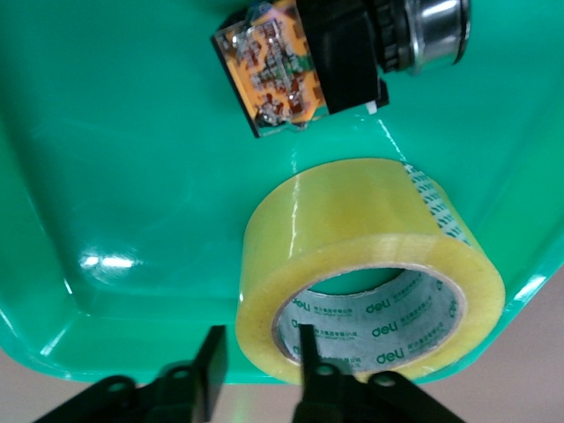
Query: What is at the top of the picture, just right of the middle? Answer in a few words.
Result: A black device with exposed circuitry
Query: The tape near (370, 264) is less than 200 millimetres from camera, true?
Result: Yes
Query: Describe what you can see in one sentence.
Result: A roll of clear yellowish tape and a black device with an exposed orange circuit board and a silver cylindrical end are in a shiny green tray, with my black gripper fingers at the bottom of the view.
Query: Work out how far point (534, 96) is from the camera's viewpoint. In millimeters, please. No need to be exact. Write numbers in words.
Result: One hundred thirty-one millimetres
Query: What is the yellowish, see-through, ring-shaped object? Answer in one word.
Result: Tape
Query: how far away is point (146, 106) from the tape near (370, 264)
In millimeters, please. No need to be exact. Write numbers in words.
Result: One hundred one millimetres
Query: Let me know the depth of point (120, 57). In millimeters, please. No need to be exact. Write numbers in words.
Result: One hundred sixteen millimetres
